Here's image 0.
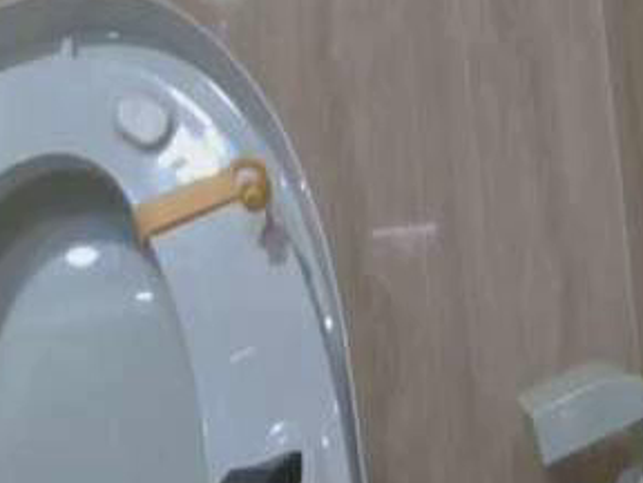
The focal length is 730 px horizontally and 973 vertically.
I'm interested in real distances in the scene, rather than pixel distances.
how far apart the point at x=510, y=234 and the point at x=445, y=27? about 17.9cm
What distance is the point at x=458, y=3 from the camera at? about 76.4cm
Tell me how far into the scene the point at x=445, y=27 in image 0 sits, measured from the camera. about 76.2cm
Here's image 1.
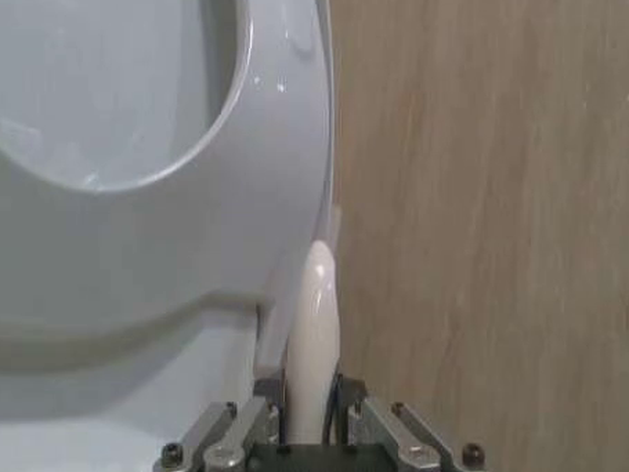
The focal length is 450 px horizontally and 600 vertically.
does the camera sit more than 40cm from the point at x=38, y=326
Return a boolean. false
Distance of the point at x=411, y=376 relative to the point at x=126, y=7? about 48.3cm
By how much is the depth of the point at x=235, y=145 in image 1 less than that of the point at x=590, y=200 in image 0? 42.8cm
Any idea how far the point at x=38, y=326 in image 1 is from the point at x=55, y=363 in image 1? about 2.7cm
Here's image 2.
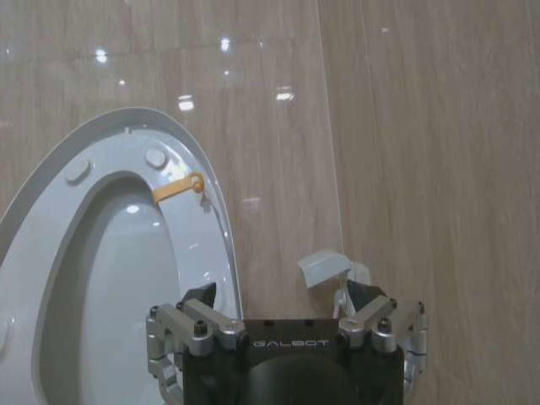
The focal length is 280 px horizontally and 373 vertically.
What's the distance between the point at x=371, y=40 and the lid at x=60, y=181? about 61.8cm
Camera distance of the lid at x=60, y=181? about 46.1cm
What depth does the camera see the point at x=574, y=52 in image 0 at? about 74.5cm
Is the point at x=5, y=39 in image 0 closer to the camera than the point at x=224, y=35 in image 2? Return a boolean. true
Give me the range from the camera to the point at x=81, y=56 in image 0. about 54.1cm
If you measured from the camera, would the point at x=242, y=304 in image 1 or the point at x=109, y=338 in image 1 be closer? the point at x=109, y=338 in image 1
